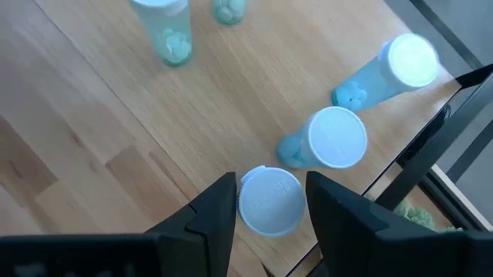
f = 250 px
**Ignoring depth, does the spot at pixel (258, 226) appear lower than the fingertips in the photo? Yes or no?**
Yes.

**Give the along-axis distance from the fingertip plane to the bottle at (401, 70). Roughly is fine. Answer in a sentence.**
In the gripper's forward direction, the gap from the tips to the bottle at (401, 70) measures 2 centimeters.

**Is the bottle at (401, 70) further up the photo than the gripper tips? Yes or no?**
Yes.

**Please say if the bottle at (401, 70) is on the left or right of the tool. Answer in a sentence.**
The side of the gripper that the bottle at (401, 70) is on is the right.

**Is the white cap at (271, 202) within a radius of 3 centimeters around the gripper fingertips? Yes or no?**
yes

